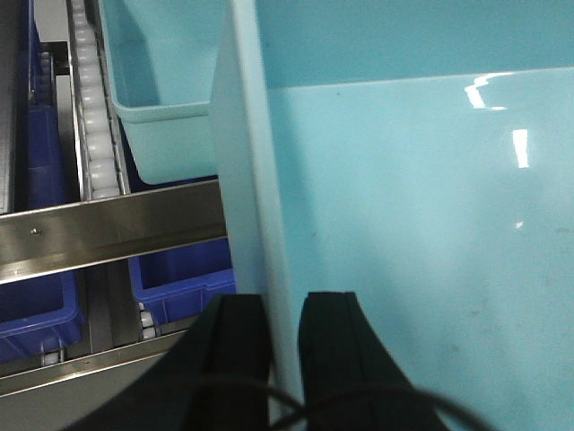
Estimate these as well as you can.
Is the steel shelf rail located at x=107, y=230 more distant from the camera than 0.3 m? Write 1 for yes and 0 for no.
1
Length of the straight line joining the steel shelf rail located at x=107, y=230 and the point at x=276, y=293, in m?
0.357 m.
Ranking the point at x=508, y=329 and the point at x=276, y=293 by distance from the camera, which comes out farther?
The point at x=508, y=329.
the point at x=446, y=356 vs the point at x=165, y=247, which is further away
The point at x=165, y=247.
